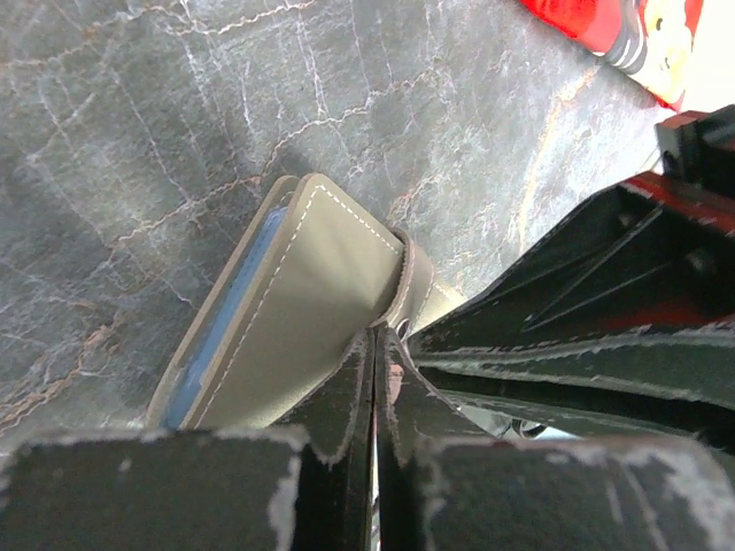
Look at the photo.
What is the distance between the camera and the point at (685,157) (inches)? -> Roughly 4.9 in.
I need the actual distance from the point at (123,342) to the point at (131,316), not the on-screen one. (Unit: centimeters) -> Close to 0.6 cm.
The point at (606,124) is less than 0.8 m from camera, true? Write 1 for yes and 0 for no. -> 1
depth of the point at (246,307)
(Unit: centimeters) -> 11.7 cm, roughly.
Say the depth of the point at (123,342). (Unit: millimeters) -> 114 mm, roughly.
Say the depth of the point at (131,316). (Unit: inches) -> Around 4.5 in.
